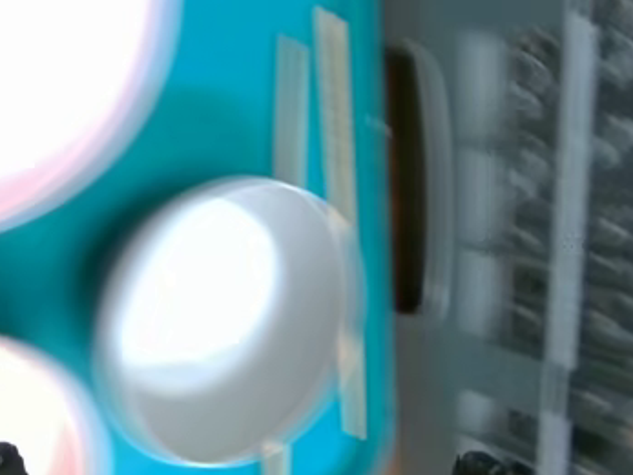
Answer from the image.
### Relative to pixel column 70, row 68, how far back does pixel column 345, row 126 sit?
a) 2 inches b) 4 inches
b)

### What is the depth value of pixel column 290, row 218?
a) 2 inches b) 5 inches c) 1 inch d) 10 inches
d)

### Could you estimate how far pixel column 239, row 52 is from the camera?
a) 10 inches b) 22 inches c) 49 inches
a)

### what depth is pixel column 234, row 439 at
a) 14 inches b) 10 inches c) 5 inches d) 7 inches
b)

